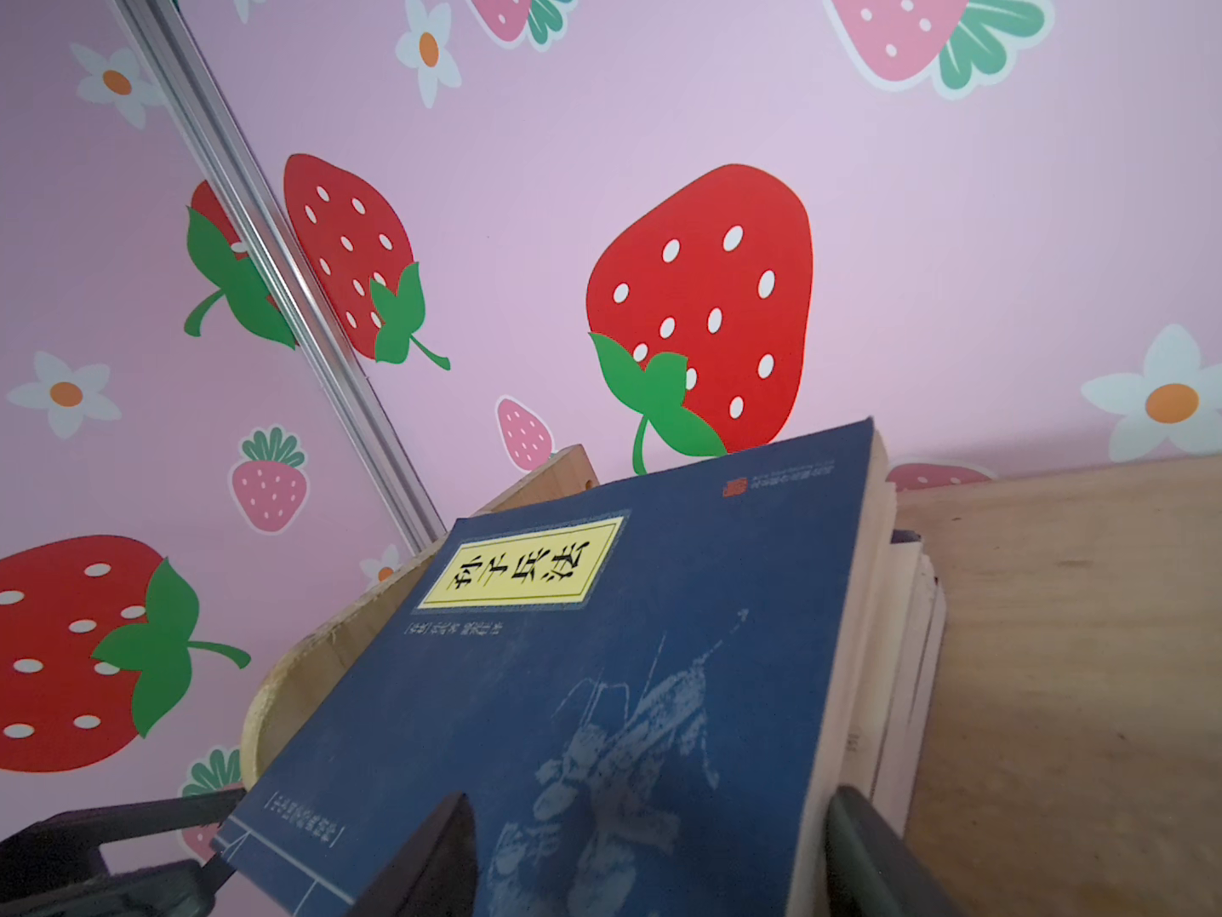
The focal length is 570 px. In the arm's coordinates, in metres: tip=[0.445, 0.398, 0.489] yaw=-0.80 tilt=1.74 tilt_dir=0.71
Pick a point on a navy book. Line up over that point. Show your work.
Navy book: pixel (605, 657)
Spot straight below the gripper: (651, 844)
Offset right in the image ≈ -0.008 m
Offset up in the image ≈ 0.045 m
Image right, in the arm's axes = (cos(yaw), sin(yaw)) = (cos(-0.80), sin(-0.80)) = (0.697, -0.717)
Image up, in the arm's axes = (-sin(yaw), cos(yaw)) = (0.717, 0.697)
Move = offset right × image right + offset up × image up = -0.008 × (0.697, -0.717) + 0.045 × (0.717, 0.697) = (0.027, 0.037) m
Target = tip + move = (0.445, 0.398) + (0.027, 0.037) = (0.472, 0.435) m
Length of the move = √(0.027² + 0.037²) = 0.046 m
Lined up already (within 0.02 m)? 0.046 ≥ 0.02, so no
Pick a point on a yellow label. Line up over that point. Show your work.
Yellow label: pixel (537, 565)
Spot straight below the gripper: (651, 844)
Offset right in the image ≈ -0.032 m
Offset up in the image ≈ 0.099 m
Image right, in the arm's axes = (cos(yaw), sin(yaw)) = (cos(-0.80), sin(-0.80)) = (0.697, -0.717)
Image up, in the arm's axes = (-sin(yaw), cos(yaw)) = (0.717, 0.697)
Move = offset right × image right + offset up × image up = -0.032 × (0.697, -0.717) + 0.099 × (0.717, 0.697) = (0.049, 0.092) m
Target = tip + move = (0.445, 0.398) + (0.049, 0.092) = (0.494, 0.490) m
Length of the move = √(0.049² + 0.092²) = 0.104 m
Lined up already (within 0.02 m)? 0.104 ≥ 0.02, so no
